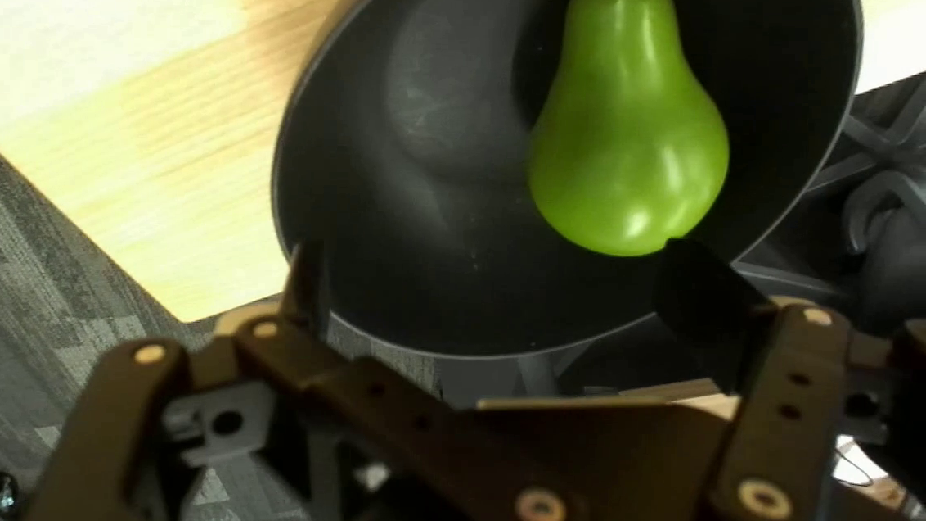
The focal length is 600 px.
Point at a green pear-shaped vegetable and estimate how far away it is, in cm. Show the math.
Position in the image: (629, 147)
Edges: (601, 252), (672, 4)
Size in pixels = √((672 − 601)² + (252 − 4)²) = 258 px
Actual size ≈ 8.0 cm
Distance from the camera = focal length × actual size / size in pixels = 600 × 8.0 / 258 = 18.6 cm
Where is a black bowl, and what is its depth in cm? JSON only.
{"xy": [458, 279], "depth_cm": 23.6}
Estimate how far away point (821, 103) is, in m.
0.179
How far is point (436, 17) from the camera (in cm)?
20.0
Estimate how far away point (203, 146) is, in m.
0.227
